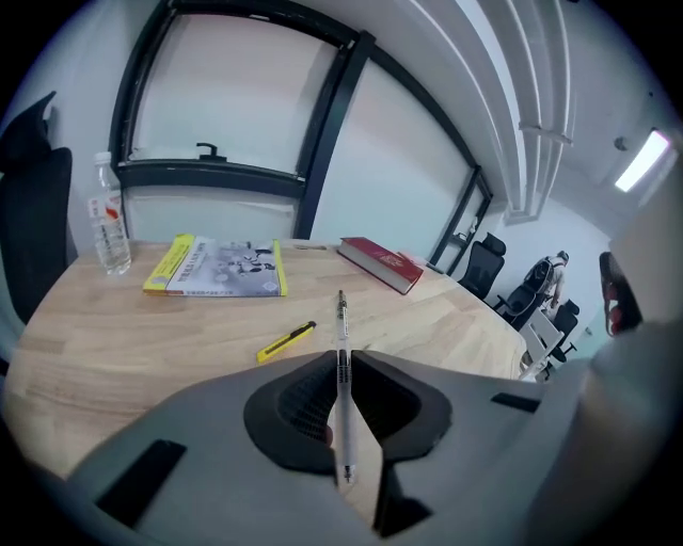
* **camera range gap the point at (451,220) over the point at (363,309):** 130 cm.
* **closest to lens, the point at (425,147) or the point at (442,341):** The point at (442,341).
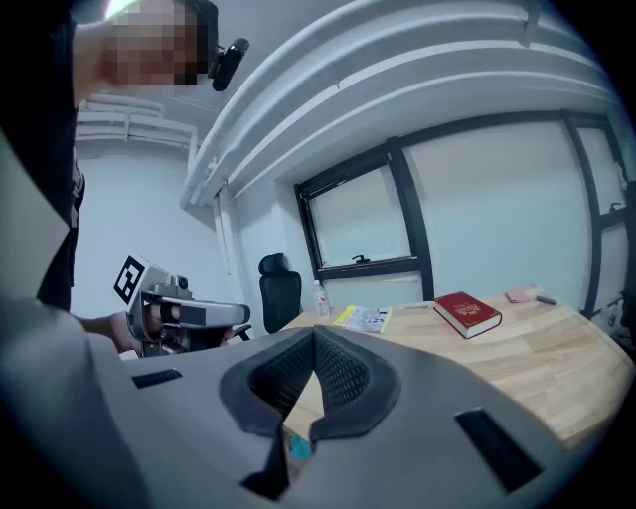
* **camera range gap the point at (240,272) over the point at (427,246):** 66 cm.
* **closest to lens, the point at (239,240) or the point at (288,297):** The point at (288,297).
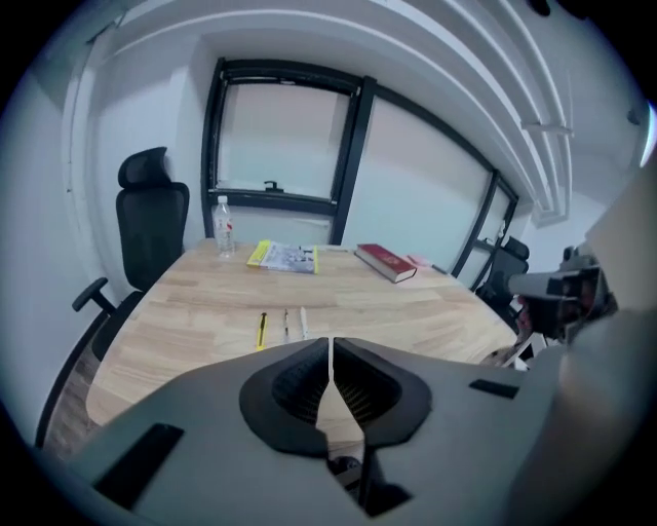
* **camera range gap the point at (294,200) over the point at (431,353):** 63 cm.
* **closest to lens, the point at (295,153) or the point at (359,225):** The point at (295,153).
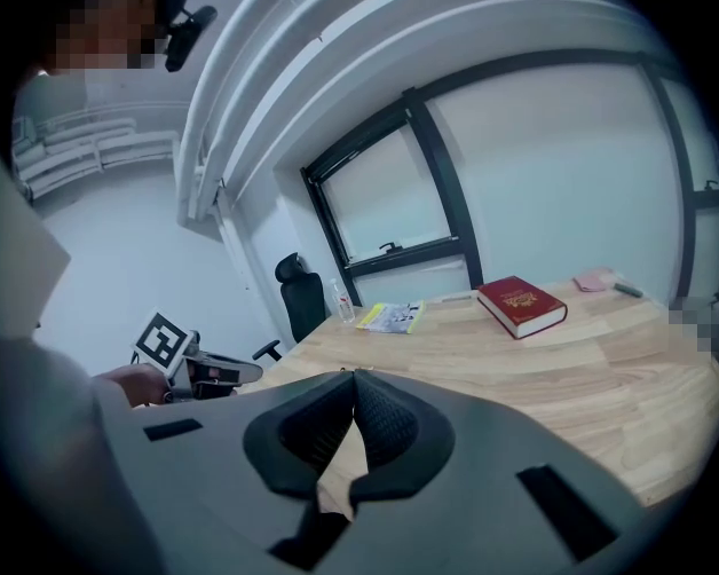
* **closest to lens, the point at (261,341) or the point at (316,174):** The point at (316,174).
